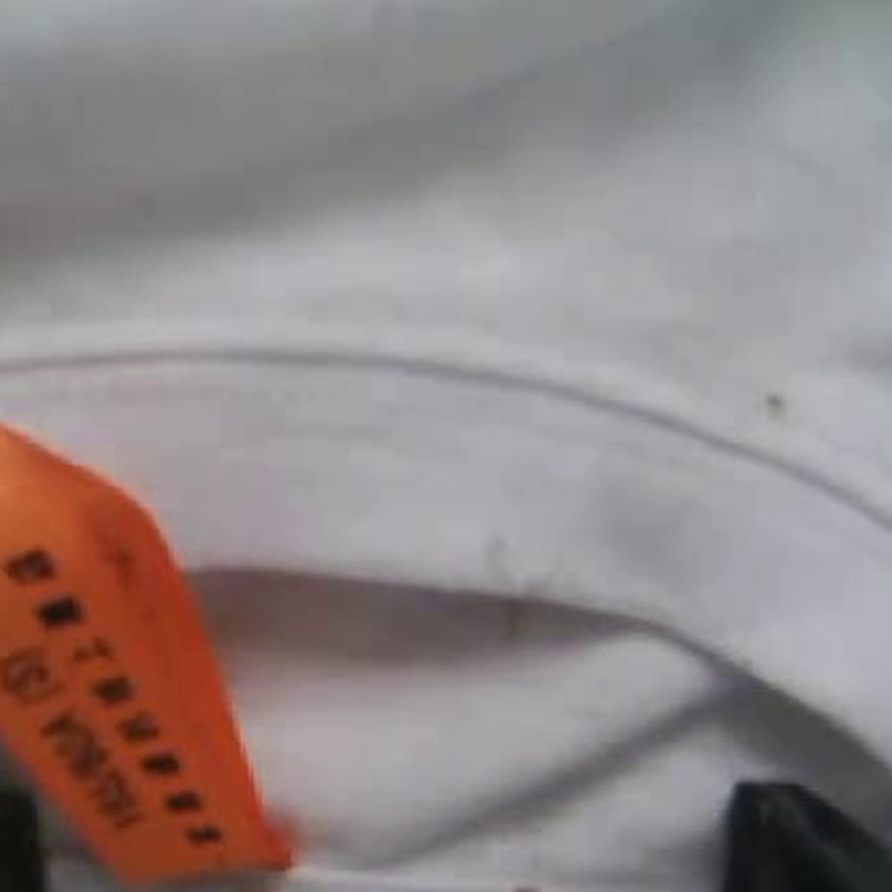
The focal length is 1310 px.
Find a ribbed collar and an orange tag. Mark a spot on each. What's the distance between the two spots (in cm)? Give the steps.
Ribbed collar: at (586, 487), depth: about 10.1 cm
Orange tag: at (81, 663), depth: about 9.6 cm
Gap in the image plane: about 4.0 cm
Depth gap = 10.1 - 9.6 = 0.5 cm
Total distance = sqrt(gap in the image plane^2 + depth gap^2) = sqrt(4.0^2 + 0.5^2) = 4.0 cm
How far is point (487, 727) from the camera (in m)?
0.11
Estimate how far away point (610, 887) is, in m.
0.12
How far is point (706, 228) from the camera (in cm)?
10.0
